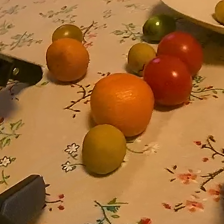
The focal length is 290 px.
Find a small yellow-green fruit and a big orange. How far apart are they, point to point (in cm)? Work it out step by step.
Small yellow-green fruit: pixel (104, 149), depth: about 15.9 cm
Big orange: pixel (122, 103), depth: about 17.2 cm
Gap in the image plane: about 2.7 cm
Depth gap = 17.2 - 15.9 = 1.3 cm
Total distance = sqrt(gap in the image plane^2 + depth gap^2) = sqrt(2.7^2 + 1.3^2) = 3.0 cm
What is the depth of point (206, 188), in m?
0.15
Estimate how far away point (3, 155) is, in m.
0.18
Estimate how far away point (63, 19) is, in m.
0.33
